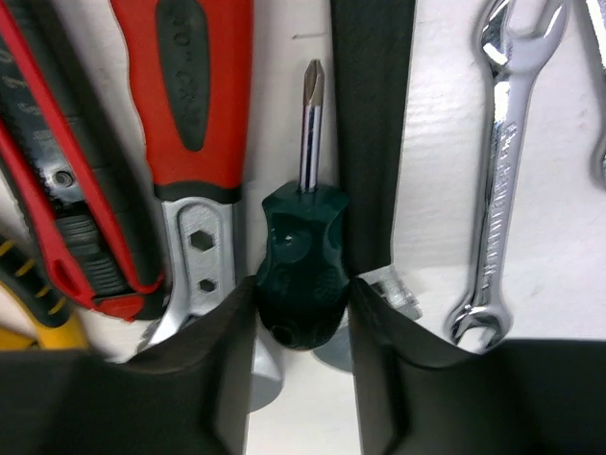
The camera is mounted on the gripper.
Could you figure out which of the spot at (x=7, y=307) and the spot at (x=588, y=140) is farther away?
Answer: spot at (x=7, y=307)
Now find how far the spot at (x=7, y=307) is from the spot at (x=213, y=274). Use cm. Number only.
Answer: 9.3
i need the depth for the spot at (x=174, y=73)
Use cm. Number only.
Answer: 9.8
